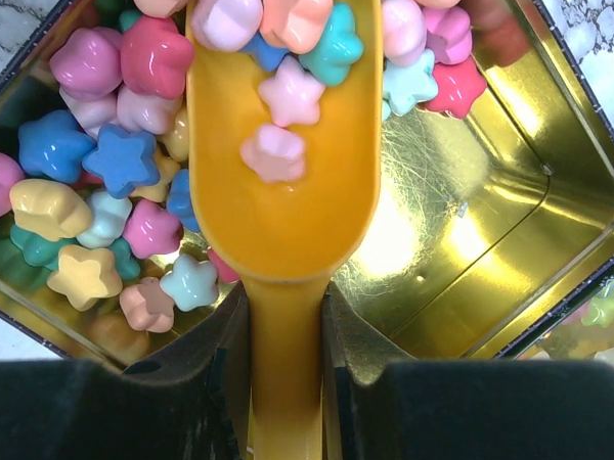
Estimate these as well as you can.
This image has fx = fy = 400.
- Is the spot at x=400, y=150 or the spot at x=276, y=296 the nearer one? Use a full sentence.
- Looking at the spot at x=400, y=150 and the spot at x=276, y=296, the camera sits closer to the spot at x=276, y=296.
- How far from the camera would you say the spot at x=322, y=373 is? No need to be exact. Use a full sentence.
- The depth of the spot at x=322, y=373 is 115 mm.
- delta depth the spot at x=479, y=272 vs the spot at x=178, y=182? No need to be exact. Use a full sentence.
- Along the viewing axis, the spot at x=479, y=272 lies beyond the spot at x=178, y=182 by 36 mm.
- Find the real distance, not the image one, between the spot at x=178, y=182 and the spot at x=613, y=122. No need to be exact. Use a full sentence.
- The Euclidean distance from the spot at x=178, y=182 to the spot at x=613, y=122 measures 192 mm.
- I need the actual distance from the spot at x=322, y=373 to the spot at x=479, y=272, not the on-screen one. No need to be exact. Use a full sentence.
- Measured in 3D, the distance from the spot at x=322, y=373 to the spot at x=479, y=272 is 107 mm.
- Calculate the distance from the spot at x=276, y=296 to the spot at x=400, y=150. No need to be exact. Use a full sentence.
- Measured point to point, the spot at x=276, y=296 and the spot at x=400, y=150 are 87 mm apart.
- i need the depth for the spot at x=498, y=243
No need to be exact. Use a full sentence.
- Relative to the camera, the spot at x=498, y=243 sits at a depth of 187 mm.
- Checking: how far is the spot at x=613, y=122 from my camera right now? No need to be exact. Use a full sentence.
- The spot at x=613, y=122 appears at a camera distance of 181 mm.
